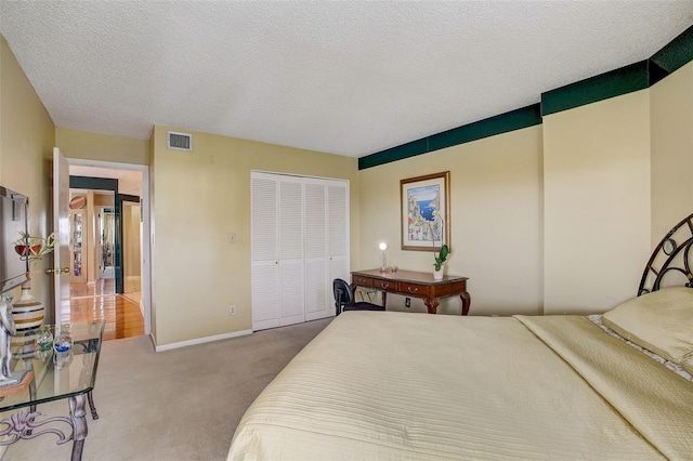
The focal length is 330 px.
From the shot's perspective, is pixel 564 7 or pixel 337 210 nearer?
pixel 564 7

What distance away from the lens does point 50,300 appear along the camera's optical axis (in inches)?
131

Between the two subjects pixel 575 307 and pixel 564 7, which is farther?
pixel 575 307

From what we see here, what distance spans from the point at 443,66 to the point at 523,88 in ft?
2.77

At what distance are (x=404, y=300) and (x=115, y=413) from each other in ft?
10.6

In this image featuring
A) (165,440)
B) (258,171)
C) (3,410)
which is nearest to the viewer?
(3,410)

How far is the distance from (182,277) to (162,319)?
49 cm

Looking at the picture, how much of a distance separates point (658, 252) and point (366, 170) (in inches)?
142

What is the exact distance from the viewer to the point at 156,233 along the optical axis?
3.58 metres

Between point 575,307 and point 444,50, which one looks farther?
point 575,307

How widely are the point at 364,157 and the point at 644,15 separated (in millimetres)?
3581

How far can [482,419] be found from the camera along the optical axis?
1.07 m

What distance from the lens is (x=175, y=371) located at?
10.0ft

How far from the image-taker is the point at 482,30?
192cm

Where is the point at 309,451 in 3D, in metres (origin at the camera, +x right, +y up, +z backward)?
(-0.11, -0.64, -0.95)

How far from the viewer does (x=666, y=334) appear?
1.52 metres

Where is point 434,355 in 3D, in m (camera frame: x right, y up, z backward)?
(0.42, -0.60, -1.57)

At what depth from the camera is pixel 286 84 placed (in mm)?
2602

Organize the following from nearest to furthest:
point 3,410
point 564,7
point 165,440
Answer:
1. point 3,410
2. point 564,7
3. point 165,440

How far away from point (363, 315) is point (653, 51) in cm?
257

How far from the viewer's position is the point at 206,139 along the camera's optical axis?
3.91m

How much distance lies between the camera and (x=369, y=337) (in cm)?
179

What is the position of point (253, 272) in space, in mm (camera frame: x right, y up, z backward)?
(-1203, -542, -4285)
